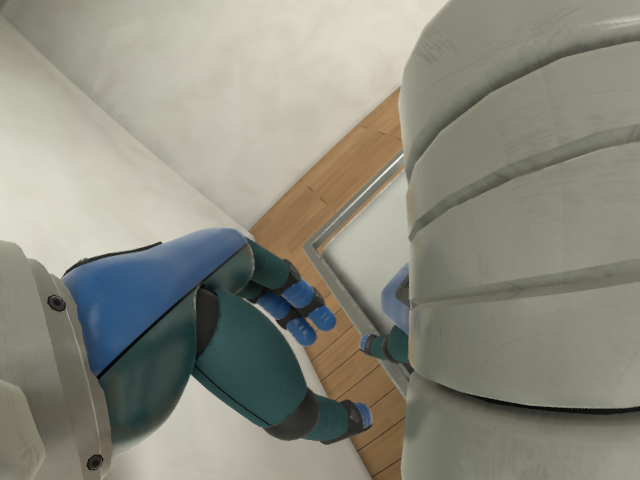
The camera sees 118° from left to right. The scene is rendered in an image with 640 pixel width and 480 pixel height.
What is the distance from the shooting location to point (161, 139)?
6.599 ft

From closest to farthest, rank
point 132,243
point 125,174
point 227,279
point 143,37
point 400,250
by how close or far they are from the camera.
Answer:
point 227,279, point 400,250, point 132,243, point 125,174, point 143,37

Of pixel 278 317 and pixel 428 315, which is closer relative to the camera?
pixel 428 315

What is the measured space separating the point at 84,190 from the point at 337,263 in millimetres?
1045

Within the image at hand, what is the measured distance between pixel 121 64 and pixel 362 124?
1980mm

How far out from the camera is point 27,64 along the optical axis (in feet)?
3.19

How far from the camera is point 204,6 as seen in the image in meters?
1.65

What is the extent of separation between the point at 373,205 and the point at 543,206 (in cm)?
40.3

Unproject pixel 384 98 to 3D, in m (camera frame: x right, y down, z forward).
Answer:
(0.574, -1.260, 2.526)

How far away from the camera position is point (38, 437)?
0.077 ft

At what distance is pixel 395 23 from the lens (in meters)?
2.20

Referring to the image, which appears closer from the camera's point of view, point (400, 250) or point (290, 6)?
point (400, 250)

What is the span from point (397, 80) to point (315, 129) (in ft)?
2.96

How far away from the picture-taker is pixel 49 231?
622mm

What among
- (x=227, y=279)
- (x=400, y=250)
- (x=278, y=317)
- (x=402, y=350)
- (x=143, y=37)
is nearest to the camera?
(x=227, y=279)

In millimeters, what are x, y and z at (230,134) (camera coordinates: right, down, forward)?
(-682, -804, 2206)

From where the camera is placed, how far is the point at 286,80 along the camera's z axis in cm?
215.8

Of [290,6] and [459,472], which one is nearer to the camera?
[459,472]

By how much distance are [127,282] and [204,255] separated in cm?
3.5

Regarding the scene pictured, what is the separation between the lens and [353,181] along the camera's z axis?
209.8cm

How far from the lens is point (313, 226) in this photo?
2.08 metres

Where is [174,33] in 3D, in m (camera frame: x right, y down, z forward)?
(-1.020, -1.448, 1.672)

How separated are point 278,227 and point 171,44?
161.0 cm
